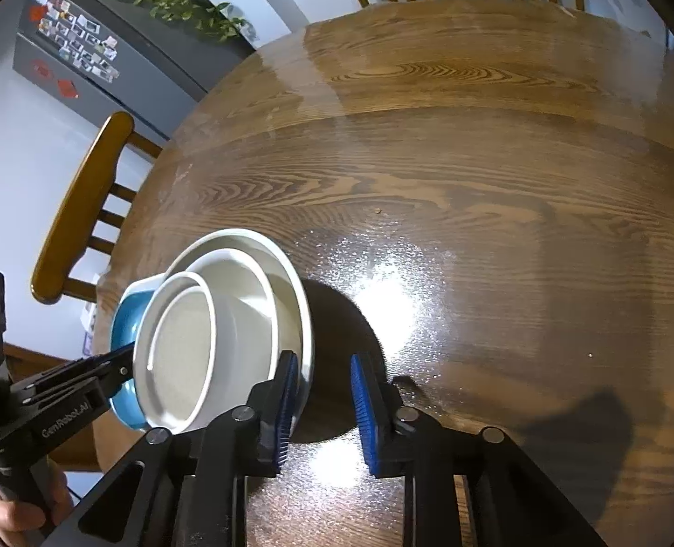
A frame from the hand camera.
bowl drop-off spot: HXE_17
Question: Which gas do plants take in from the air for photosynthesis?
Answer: Carbon dioxide

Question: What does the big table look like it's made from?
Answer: It looks like it's made of wood.

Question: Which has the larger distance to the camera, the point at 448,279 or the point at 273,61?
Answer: point at 273,61

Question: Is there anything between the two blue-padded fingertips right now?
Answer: No, nothing

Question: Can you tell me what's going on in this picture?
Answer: A black gripper reaches over a shiny brown table with nested white bowls and a blue dish on it, with a chair and a fridge in the background.

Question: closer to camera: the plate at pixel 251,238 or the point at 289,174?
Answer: plate at pixel 251,238

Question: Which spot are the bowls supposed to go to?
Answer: The bowls should go to HXE_17.

